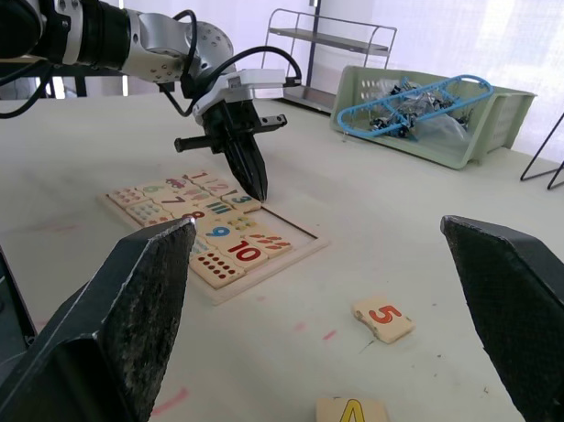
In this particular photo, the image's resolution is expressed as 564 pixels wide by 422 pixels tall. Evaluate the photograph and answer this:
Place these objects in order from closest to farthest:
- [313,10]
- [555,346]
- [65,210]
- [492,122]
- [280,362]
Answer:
[555,346]
[280,362]
[65,210]
[492,122]
[313,10]

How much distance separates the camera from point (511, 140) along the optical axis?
0.667 meters

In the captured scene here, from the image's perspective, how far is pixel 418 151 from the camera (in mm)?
565

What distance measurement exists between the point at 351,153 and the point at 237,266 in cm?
34.2

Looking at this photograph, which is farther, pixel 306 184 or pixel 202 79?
pixel 306 184

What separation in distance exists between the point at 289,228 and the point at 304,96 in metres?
0.568

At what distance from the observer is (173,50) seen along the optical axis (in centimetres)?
35.7

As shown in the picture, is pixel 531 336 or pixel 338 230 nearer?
pixel 531 336

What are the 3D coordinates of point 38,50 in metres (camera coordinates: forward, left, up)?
(0.310, 0.214, 0.141)

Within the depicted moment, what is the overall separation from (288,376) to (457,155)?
0.501 m

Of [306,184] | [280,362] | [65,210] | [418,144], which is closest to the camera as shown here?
[280,362]

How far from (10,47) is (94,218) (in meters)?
0.153

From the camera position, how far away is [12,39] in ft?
0.928

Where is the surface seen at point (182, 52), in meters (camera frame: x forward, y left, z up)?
(0.363, 0.102, 0.162)

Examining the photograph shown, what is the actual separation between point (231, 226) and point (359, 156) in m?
0.291

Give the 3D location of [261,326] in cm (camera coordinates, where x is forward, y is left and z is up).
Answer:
(22.8, 1.3, -7.3)

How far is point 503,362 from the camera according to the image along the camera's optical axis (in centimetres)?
7.5

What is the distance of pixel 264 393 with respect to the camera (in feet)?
0.612

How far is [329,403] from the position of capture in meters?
0.182

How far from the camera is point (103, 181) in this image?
1.289ft

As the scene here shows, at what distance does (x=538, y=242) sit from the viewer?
2.90 inches

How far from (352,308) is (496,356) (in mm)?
173

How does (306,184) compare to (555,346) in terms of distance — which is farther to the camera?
(306,184)
